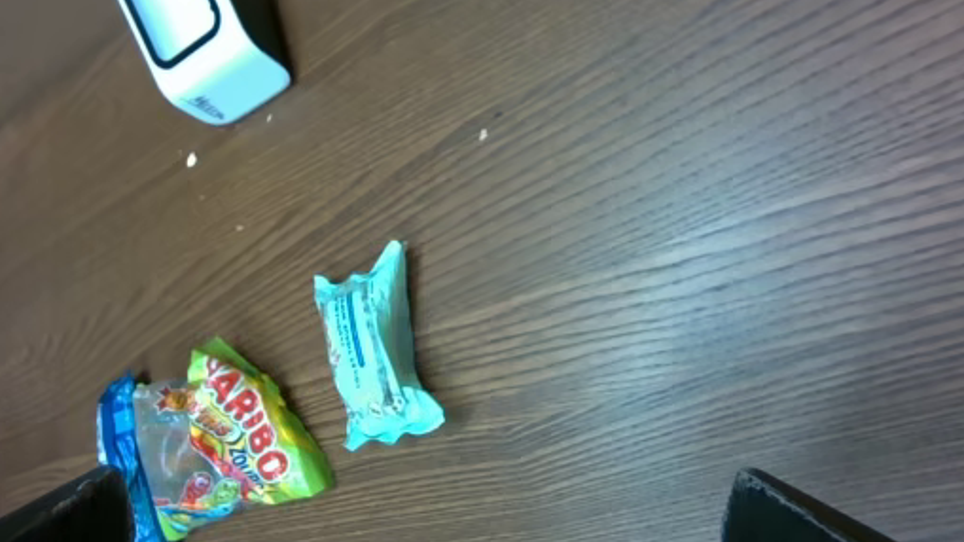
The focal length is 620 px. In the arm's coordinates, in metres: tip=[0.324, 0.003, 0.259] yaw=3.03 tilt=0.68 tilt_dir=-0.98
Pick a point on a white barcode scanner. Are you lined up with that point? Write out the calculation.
White barcode scanner: pixel (199, 14)
Going straight down, the gripper lands at: (657, 374)
Gap right in the image ≈ -0.292 m
Gap up in the image ≈ 0.243 m
Image right, in the arm's axes = (cos(yaw), sin(yaw)) = (cos(3.03), sin(3.03)) = (-0.994, 0.111)
Image up, in the arm's axes = (-sin(yaw), cos(yaw)) = (-0.111, -0.994)
Move = gap right × image right + gap up × image up = -0.292 × (-0.994, 0.111) + 0.243 × (-0.111, -0.994) = (0.263, -0.274) m
New position = tip + move = (0.324, 0.003) + (0.263, -0.274) = (0.587, -0.271) m
Length of the move = √(0.263² + (-0.274)²) = 0.380 m
Lined up (within 0.02 m)? 0.380 ≥ 0.02, so no
